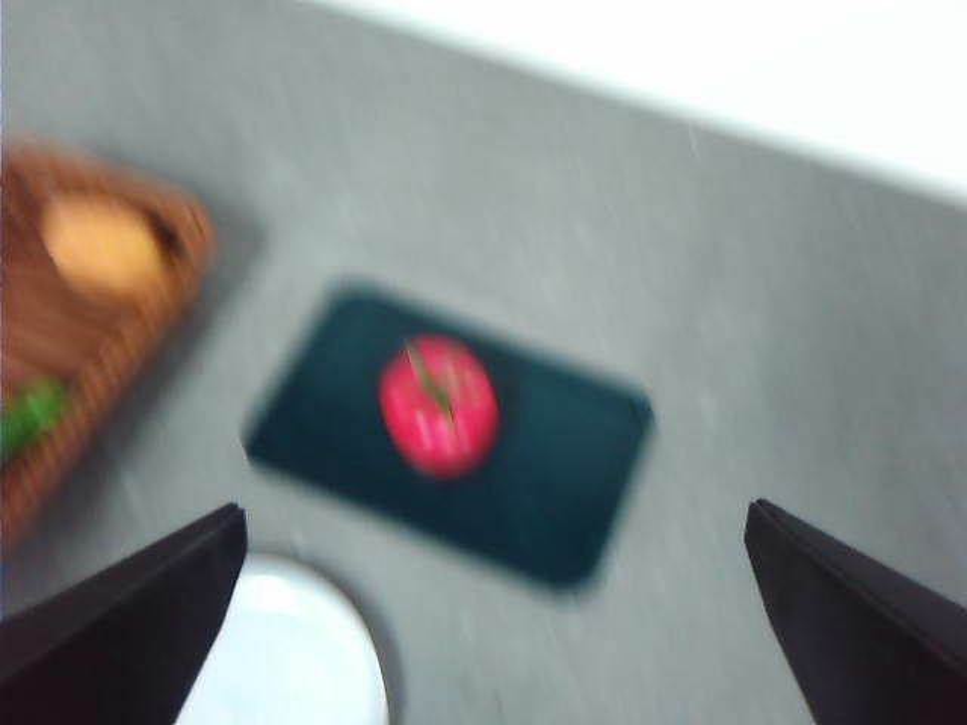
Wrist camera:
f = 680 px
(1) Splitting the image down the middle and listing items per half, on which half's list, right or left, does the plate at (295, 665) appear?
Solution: Left
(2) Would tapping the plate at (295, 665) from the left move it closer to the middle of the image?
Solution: Yes
